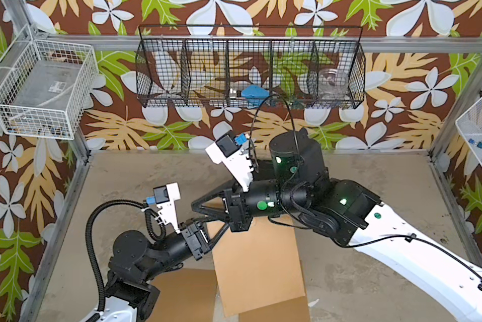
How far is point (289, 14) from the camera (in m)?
0.912
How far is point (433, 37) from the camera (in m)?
0.955
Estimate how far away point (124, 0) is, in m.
0.882
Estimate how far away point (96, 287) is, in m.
0.579
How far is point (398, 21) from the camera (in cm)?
92.2
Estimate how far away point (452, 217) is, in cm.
109.7
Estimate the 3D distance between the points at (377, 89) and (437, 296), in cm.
77.0
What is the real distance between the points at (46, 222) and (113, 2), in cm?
62.6
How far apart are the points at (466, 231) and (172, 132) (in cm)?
96.0
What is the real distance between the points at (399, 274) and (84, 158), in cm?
108.6
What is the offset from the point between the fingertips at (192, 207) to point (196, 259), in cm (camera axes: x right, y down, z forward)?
0.5, 9.3, 2.6
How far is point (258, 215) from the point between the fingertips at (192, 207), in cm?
12.0
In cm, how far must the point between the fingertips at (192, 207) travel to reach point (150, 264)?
12.0
